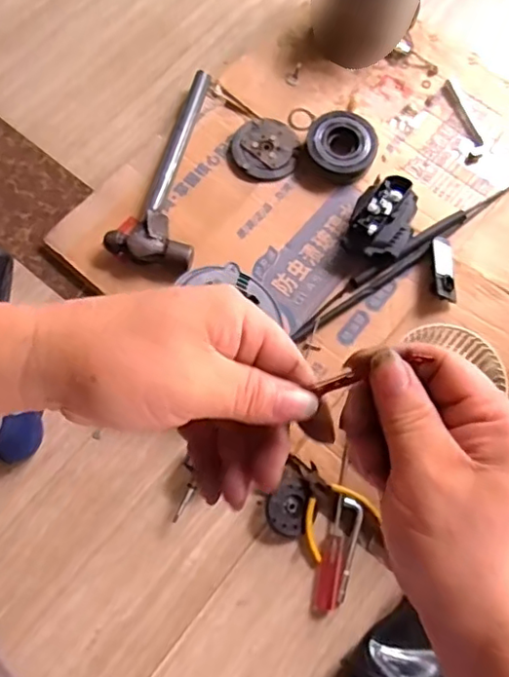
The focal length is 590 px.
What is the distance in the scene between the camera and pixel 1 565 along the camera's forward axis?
0.724 metres

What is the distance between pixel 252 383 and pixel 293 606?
557 millimetres

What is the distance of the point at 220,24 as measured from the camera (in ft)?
3.259

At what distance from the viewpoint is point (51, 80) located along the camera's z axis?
0.965 m

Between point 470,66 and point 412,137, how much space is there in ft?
0.597

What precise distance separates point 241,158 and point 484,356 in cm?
44.8

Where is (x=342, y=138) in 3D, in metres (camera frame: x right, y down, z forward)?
(0.132, -0.299, 0.869)

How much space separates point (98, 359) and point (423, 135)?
0.821 metres

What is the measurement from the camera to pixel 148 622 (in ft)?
2.322

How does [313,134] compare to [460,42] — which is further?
[460,42]

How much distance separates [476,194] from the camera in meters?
0.881

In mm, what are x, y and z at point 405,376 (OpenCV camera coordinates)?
(65, 16, 253)

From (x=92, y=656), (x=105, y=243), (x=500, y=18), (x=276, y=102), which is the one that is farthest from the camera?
(x=500, y=18)

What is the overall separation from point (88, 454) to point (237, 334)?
1.874 feet

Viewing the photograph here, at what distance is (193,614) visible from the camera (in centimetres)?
71.5

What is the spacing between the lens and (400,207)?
81.5 centimetres

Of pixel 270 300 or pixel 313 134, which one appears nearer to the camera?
pixel 270 300

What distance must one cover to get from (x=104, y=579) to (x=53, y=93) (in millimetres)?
750

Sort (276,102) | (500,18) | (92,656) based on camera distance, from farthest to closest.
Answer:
(500,18) > (276,102) > (92,656)

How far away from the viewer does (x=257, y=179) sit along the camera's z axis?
2.852ft

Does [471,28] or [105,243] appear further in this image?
[471,28]

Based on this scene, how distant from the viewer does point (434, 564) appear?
0.761ft

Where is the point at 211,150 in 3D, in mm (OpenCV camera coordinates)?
(-66, -288, 892)
